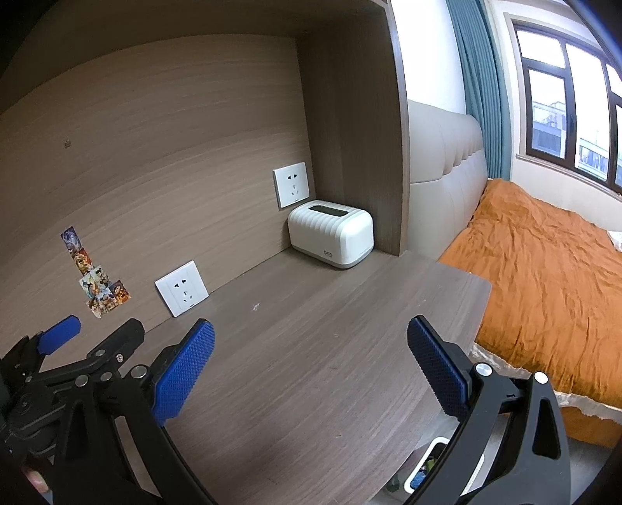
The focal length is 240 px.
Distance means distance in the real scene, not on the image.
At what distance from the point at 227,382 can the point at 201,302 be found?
0.654ft

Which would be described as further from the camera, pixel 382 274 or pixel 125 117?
pixel 382 274

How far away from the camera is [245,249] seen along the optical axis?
0.486 m

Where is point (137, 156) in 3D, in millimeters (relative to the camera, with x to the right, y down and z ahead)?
(-268, -153, 276)

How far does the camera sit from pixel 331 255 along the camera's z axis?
18.21 inches

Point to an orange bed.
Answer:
[544, 280]

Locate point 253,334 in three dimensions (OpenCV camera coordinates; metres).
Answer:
(-0.089, 0.125, 0.355)

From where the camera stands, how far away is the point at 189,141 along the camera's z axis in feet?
1.083

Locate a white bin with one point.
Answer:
(426, 463)

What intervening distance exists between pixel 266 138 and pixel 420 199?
1.452 ft

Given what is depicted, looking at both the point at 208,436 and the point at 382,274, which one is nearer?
the point at 208,436

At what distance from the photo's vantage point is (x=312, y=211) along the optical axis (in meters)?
0.494

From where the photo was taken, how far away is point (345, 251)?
1.443 ft

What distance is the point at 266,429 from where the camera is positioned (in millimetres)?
220

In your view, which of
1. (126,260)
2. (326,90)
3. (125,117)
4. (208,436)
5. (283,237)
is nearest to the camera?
(208,436)

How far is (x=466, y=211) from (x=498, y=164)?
3.973 ft

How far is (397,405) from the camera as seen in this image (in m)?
0.226

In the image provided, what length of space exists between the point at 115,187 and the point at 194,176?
143mm

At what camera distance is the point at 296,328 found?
1.170ft
